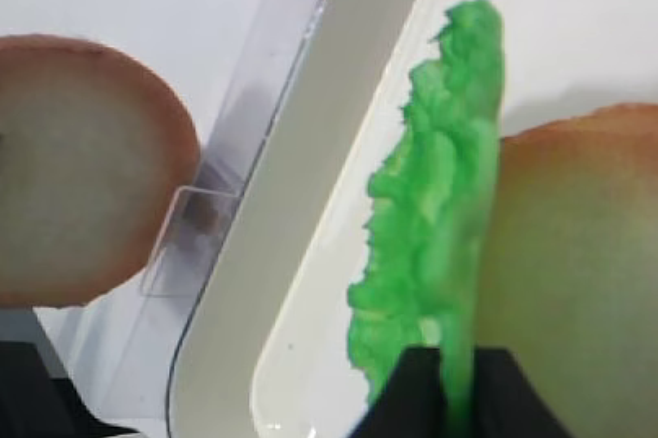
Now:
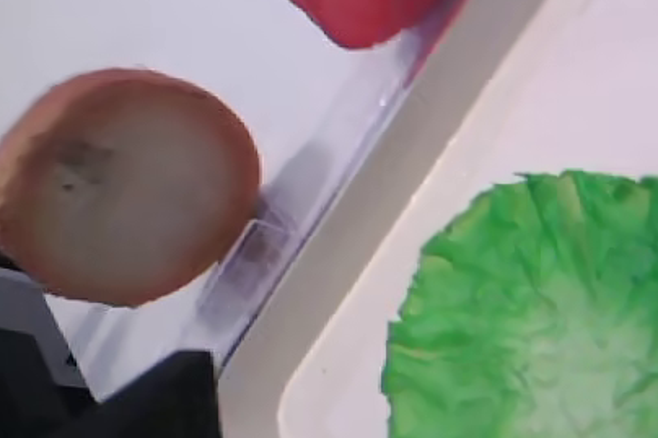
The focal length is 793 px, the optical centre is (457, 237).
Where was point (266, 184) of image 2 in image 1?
[206, 141]
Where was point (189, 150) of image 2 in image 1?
[98, 119]
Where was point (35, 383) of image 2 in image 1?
[33, 394]
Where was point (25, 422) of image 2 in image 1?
[23, 437]
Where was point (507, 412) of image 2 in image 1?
hidden
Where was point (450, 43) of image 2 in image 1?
out of view
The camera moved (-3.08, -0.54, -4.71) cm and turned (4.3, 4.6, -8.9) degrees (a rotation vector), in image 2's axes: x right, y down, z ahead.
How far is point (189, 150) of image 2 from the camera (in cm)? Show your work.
Match in image 1: (98, 119)
Lens distortion: small
Corrected for the turn = (98, 119) rotated by (-4.3, -4.6, 8.9) degrees = (42, 115)
Shift in x = 42 - 189 = -147 px
Pixels from centre = 42 - 457 = -415 px
Depth = (focal length * move right - pixels from centre * move ahead) / shift = (793 * (-3.08) - (-415) * (-4.71)) / (-147) = (-2442.44 - 1954.65) / (-147) = -4397.09 / (-147) = 29.9 cm
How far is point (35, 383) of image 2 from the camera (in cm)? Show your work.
Match in image 1: (33, 394)
Lens distortion: small
Corrected for the turn = (33, 394) rotated by (-4.3, -4.6, 8.9) degrees = (-86, 388)
Shift in x = -86 - 35 = -121 px
Pixels from centre = -86 - 457 = -543 px
Depth = (focal length * move right - pixels from centre * move ahead) / shift = (793 * (-3.08) - (-543) * (-4.71)) / (-121) = (-2442.44 - 2557.53) / (-121) = -4999.97 / (-121) = 41.3 cm
